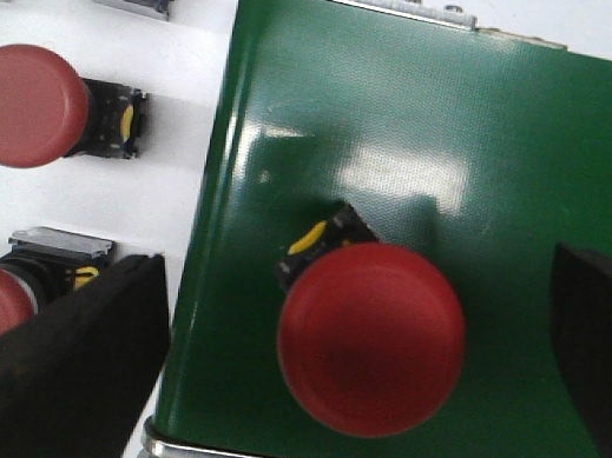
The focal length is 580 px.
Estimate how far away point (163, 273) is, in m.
0.106
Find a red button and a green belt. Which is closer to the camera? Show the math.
Red button: at (370, 339), depth: about 11.8 cm
Green belt: at (547, 172), depth: about 19.6 cm
Depths: 11.8 < 19.6
Closer: red button
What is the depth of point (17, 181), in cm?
25.0
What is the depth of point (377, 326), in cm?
11.9
